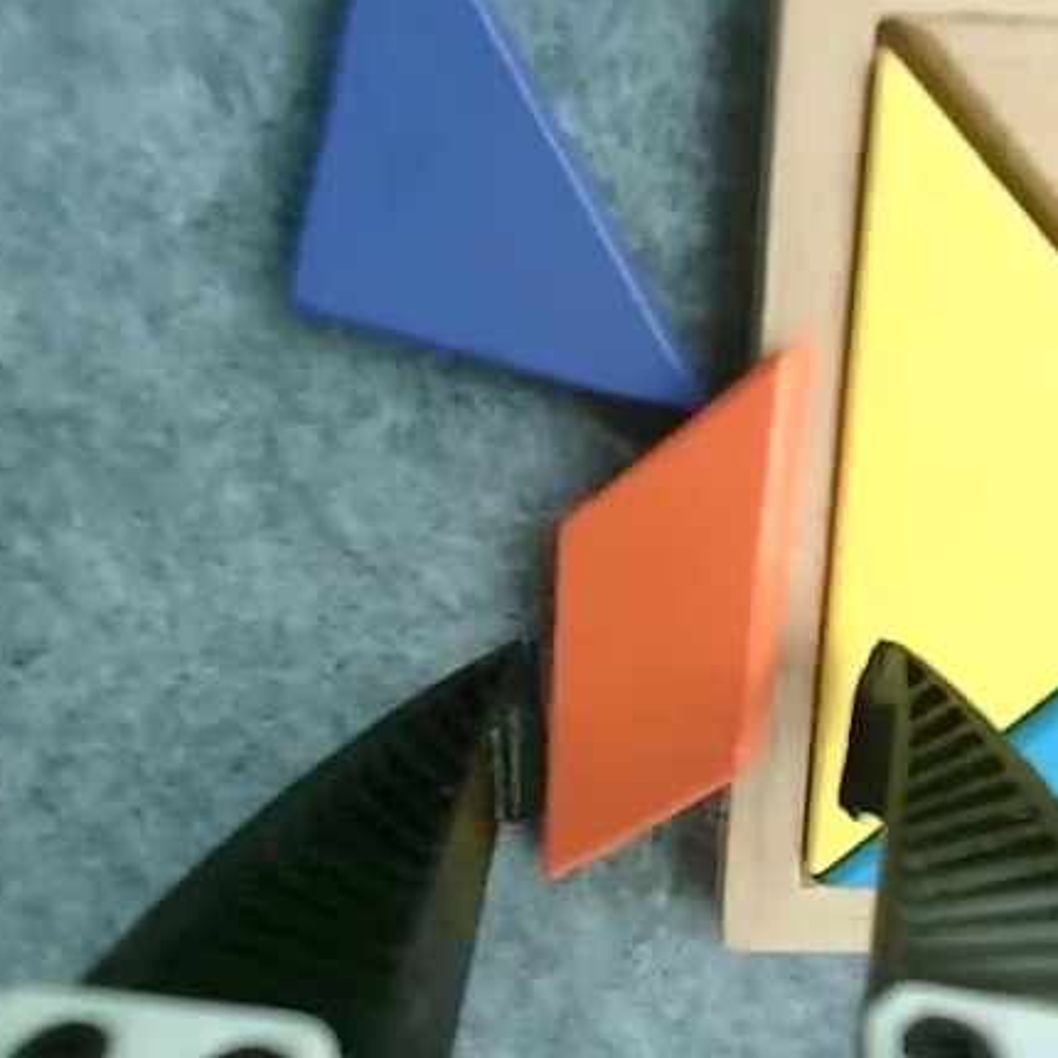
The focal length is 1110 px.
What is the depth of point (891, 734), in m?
0.106
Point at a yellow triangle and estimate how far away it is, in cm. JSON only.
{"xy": [987, 471], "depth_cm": 12.2}
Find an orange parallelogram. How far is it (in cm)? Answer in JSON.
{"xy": [668, 591], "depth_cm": 11.8}
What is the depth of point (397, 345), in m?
0.126
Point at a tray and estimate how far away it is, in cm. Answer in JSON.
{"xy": [791, 173], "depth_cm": 11.3}
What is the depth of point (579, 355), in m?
0.117
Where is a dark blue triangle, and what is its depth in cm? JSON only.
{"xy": [458, 200], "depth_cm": 11.3}
